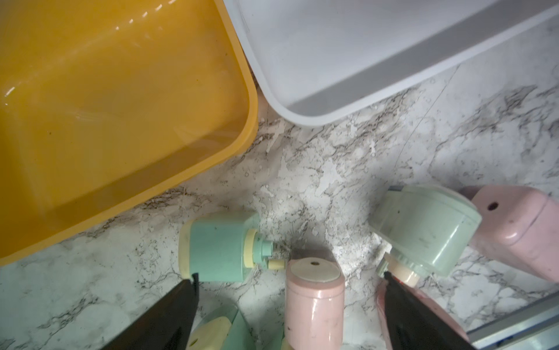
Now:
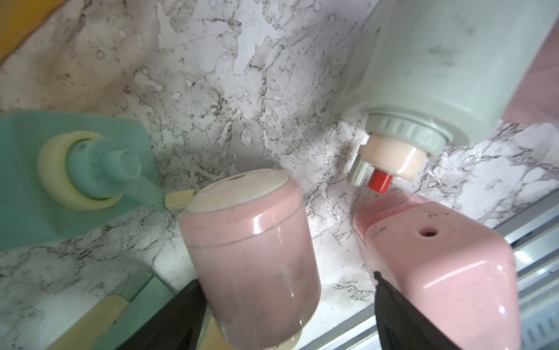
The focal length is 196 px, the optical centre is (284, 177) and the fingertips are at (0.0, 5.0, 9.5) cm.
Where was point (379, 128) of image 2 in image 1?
[396, 258]
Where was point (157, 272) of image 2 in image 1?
[239, 306]
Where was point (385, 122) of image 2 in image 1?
[400, 257]
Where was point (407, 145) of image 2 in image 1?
[410, 270]
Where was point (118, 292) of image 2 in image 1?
[226, 315]
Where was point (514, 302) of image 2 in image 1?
out of view
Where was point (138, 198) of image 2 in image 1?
[262, 263]
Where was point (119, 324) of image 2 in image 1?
[229, 337]
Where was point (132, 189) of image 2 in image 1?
[264, 259]
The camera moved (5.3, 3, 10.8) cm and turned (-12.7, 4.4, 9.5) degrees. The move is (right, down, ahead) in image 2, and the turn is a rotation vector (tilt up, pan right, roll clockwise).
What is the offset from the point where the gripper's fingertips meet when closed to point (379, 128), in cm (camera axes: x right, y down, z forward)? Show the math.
Same point in image 1: (396, 258)
Lens distortion: small, but non-square pixels can throw off triangulation
Depth ≈ 8.1 cm
Right of the camera = (x − centre x) × depth / focal length = (379 − 284) × 8.1 / 196 = 3.9 cm
Down from the camera = (y − centre y) × depth / focal length = (128 − 177) × 8.1 / 196 = -2.0 cm
From the fingertips = (right, down, depth) − fingertips = (3.9, -2.0, 8.1) − (0.0, 5.0, 9.5) = (3.9, -7.0, -1.4) cm
Would the fingertips close on that exact spot? no
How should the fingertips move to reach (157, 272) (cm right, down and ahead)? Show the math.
Same point in image 1: (239, 306)
Lens distortion: small
With the camera's turn undone = (239, 306) rotated by (12.7, -4.4, -9.5) degrees = (245, 258)
Disparity in x = 245 − 157 = 88 px
Pixels from centre = 245 − 284 = -39 px
Depth = (focal length × move right − pixels from centre × move ahead) / disparity = (196 × 5.3 − (-39) × 10.8) / 88 = (1038.8 − (-421.2)) / 88 = 1460 / 88 = 16.6 cm
Right of the camera ≈ -10.9 cm
Down from the camera ≈ 7.5 cm
From the fingertips = (right, down, depth) − fingertips = (-10.9, 7.5, 16.6) − (0.0, 5.0, 9.5) = (-10.9, 2.5, 7.1) cm
Would the fingertips close on that exact spot? no
